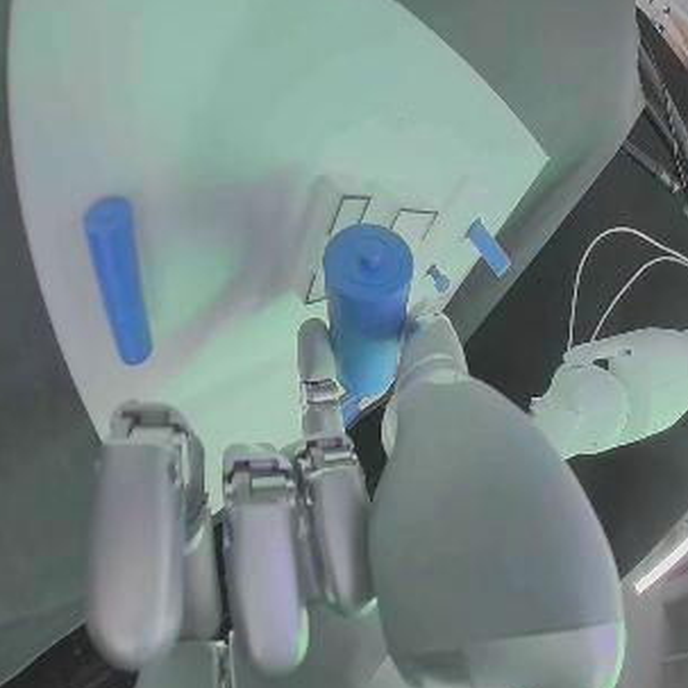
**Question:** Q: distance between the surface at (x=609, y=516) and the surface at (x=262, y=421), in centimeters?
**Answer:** 118.5

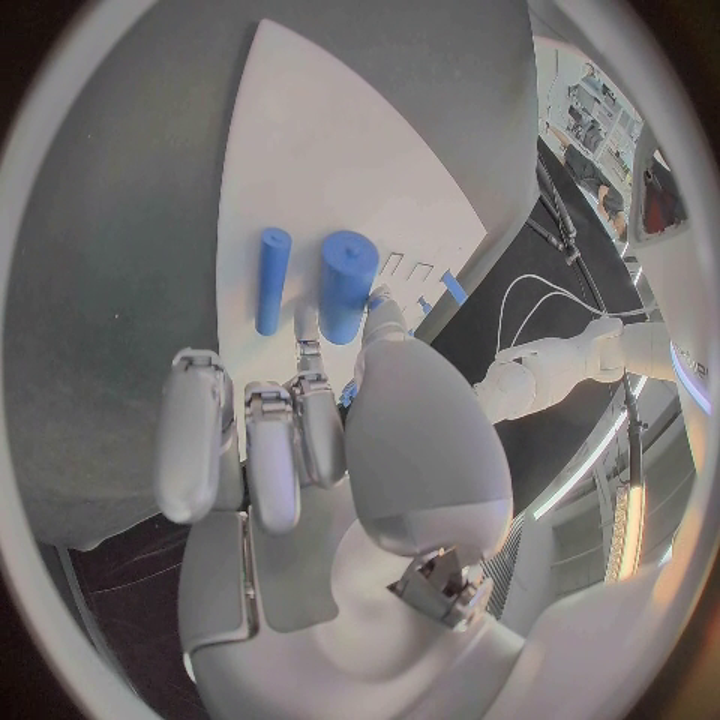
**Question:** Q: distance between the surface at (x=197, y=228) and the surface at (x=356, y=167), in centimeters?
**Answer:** 7.8

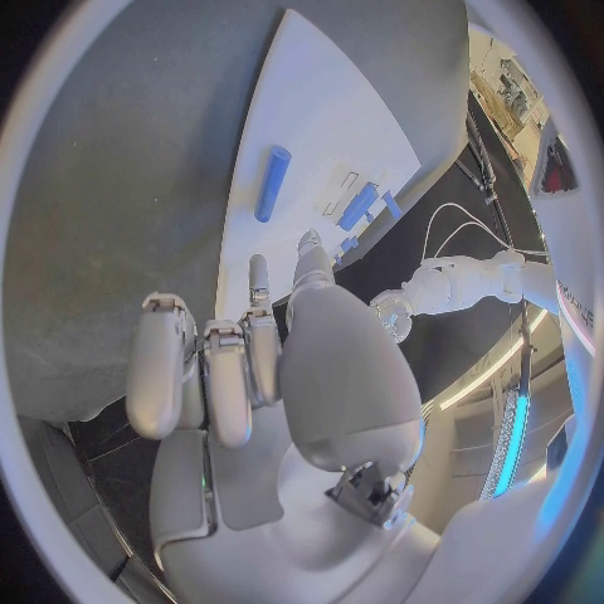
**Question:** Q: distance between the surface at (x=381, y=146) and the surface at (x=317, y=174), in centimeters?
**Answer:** 9.5

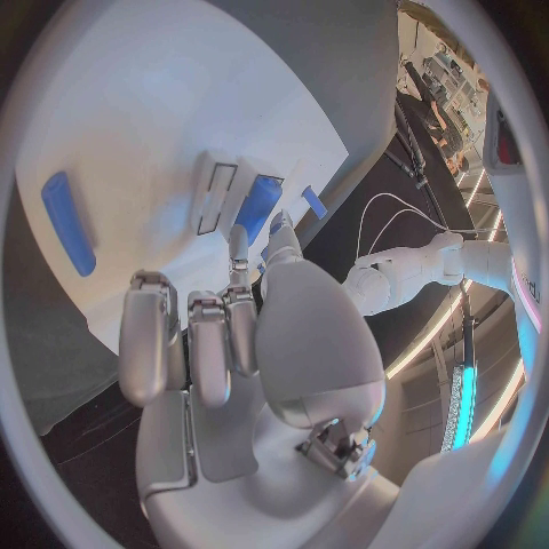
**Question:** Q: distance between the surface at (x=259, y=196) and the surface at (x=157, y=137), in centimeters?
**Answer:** 7.6

